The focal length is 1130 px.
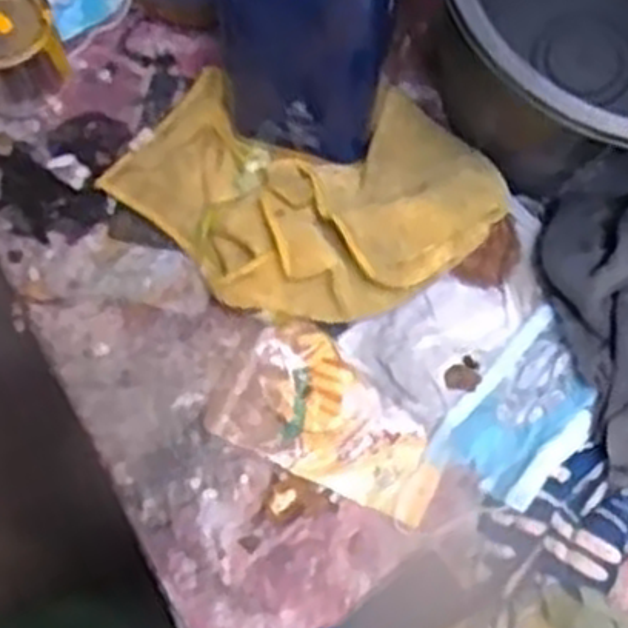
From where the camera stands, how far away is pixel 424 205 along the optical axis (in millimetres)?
732

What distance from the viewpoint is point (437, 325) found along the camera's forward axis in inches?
30.42

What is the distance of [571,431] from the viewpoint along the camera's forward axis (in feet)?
2.46

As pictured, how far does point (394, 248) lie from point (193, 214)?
0.15 m

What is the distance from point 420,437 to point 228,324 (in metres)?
0.16

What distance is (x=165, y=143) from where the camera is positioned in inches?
32.70

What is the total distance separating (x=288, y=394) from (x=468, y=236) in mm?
163

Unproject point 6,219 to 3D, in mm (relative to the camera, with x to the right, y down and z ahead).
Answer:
(-222, -68, 827)

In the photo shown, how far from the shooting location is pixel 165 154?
0.83 meters

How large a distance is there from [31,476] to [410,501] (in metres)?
0.84

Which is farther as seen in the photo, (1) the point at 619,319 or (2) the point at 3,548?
(2) the point at 3,548

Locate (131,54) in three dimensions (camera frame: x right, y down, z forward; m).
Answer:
(-0.139, -0.197, 0.875)

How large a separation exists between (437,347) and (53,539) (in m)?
0.87

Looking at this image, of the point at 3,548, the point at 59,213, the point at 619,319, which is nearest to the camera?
the point at 619,319

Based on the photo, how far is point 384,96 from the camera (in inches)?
32.13

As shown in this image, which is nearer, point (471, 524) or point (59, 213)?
point (471, 524)

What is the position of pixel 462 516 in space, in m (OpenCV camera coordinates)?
(0.100, 0.136, 0.748)

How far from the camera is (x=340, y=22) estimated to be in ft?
2.51

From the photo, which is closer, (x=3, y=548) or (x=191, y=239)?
(x=191, y=239)

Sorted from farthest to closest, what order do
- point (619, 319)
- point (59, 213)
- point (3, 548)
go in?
point (3, 548) → point (59, 213) → point (619, 319)

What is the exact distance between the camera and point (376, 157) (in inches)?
31.01

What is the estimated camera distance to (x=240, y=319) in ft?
2.59

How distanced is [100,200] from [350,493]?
279 mm
